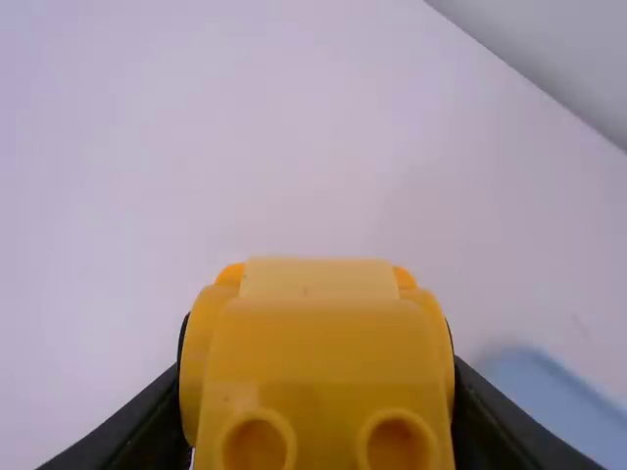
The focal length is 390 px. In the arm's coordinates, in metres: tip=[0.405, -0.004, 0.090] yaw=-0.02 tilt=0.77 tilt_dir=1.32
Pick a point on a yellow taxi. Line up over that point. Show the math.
Yellow taxi: pixel (319, 361)
Where the gripper would land: (317, 380)
Gap right in the picture ≈ -0.006 m
Gap up in the picture ≈ 0.005 m
Picture right, in the arm's axes = (cos(yaw), sin(yaw)) = (cos(-0.02), sin(-0.02)) = (1.000, -0.020)
Picture up, in the arm's axes = (-sin(yaw), cos(yaw)) = (0.020, 1.000)
Move = gap right * picture right + gap up * picture up = -0.006 * (1.000, -0.020) + 0.005 * (0.020, 1.000) = (-0.006, 0.005) m
New position = tip + move = (0.405, -0.004) + (-0.006, 0.005) = (0.399, 0.001) m
Distance to move = sqrt((-0.006)^2 + 0.005^2) = 0.008 m
Lined up before moving (within 0.02 m)? 0.008 < 0.02, so yes
